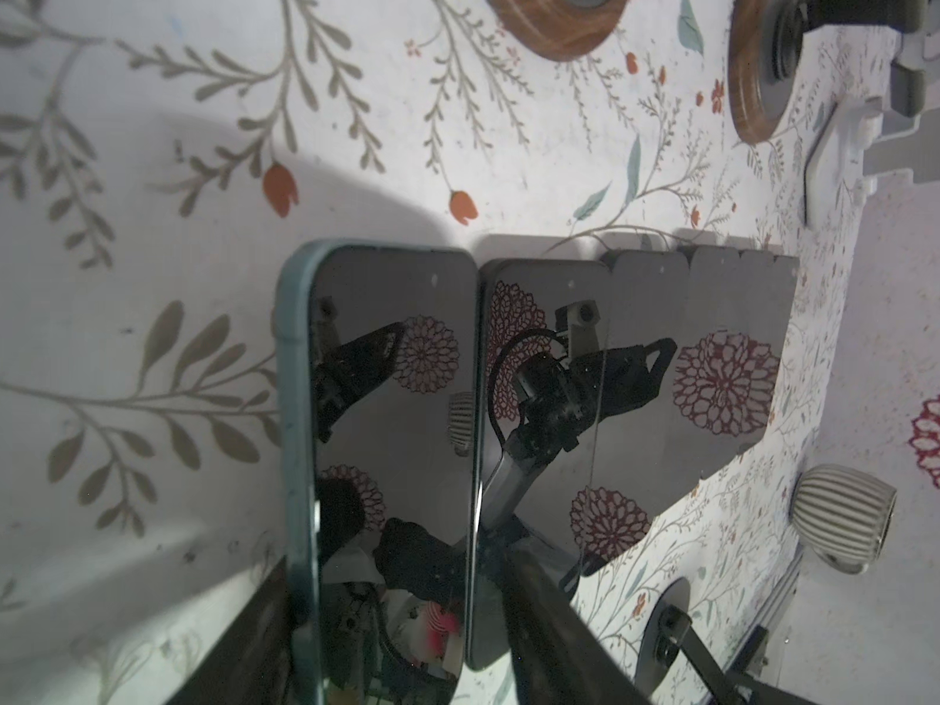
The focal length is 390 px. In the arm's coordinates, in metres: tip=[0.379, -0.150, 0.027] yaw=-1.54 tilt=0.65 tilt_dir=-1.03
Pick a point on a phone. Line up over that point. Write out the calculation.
Phone: at (376, 314)
Going straight down, the gripper lands at: (391, 558)
Gap right in the picture ≈ -0.002 m
Gap up in the picture ≈ 0.058 m
Picture right, in the arm's axes = (cos(yaw), sin(yaw)) = (cos(-1.54), sin(-1.54)) = (0.031, -1.000)
Picture up, in the arm's axes = (-sin(yaw), cos(yaw)) = (1.000, 0.031)
Move = gap right × picture right + gap up × picture up = -0.002 × (0.031, -1.000) + 0.058 × (1.000, 0.031) = (0.058, 0.004) m
Target = tip + move = (0.379, -0.150) + (0.058, 0.004) = (0.437, -0.146) m
Length of the move = √(0.058² + 0.004²) = 0.058 m
Lined up before the move (within 0.02 m)? 0.058 ≥ 0.02, so no
